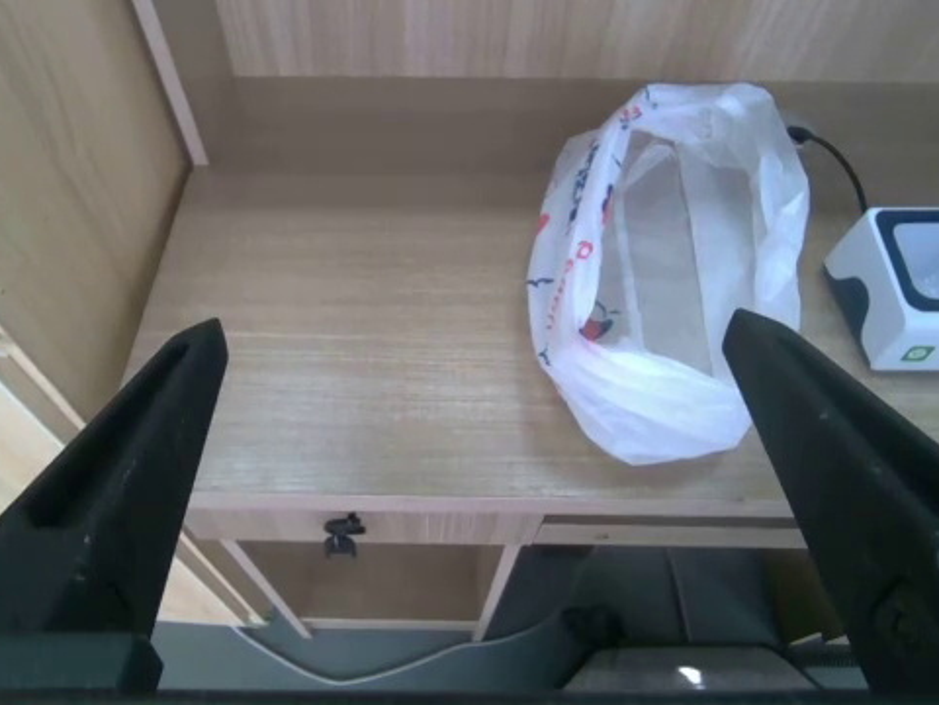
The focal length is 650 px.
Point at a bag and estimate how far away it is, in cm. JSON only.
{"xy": [675, 202], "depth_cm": 57.7}
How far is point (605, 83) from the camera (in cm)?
68.7
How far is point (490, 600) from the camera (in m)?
0.810
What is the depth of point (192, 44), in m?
0.559
